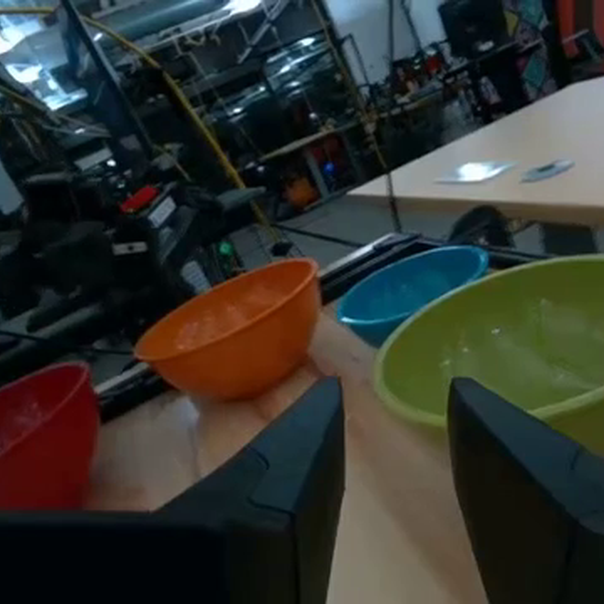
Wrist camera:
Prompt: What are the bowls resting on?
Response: A light wooden tabletop

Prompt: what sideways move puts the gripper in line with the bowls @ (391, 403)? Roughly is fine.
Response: 2 cm to the right

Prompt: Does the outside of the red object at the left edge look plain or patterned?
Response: Its outside looks plain, with no pattern on it.

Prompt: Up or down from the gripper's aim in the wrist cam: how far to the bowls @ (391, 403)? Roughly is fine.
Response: 11 cm down

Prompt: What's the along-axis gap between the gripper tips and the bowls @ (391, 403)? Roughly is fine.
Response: 17 cm

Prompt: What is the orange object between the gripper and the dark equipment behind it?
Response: A bowl

